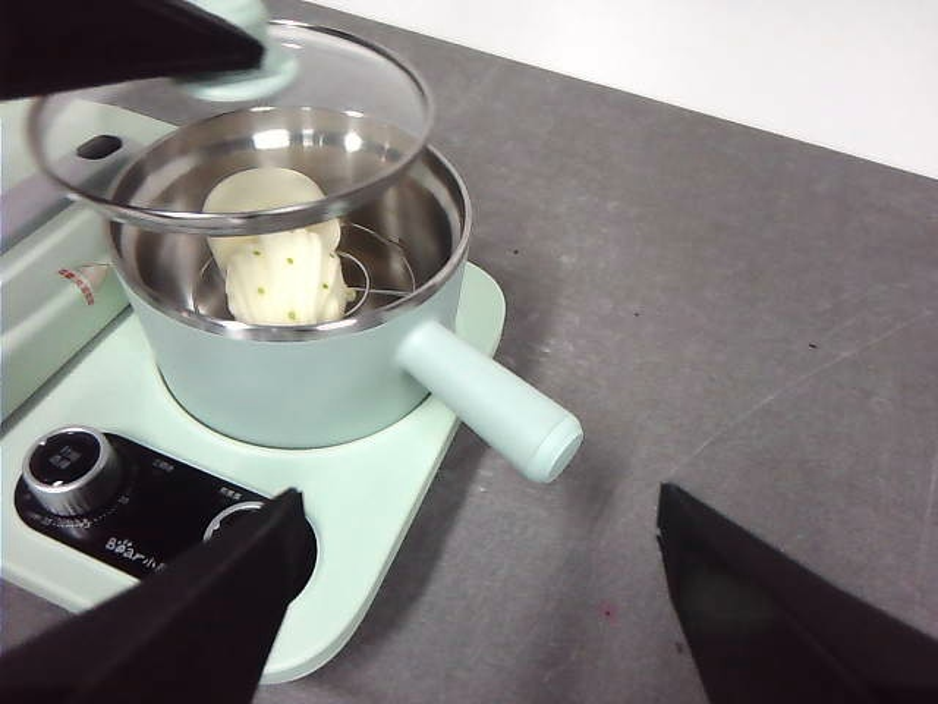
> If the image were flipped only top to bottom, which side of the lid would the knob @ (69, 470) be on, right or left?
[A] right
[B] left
[B] left
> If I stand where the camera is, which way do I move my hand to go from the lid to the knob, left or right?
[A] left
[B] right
[A] left
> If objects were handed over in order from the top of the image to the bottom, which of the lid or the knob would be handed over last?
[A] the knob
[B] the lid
[A] the knob
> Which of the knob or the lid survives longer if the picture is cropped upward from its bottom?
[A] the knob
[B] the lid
[B] the lid
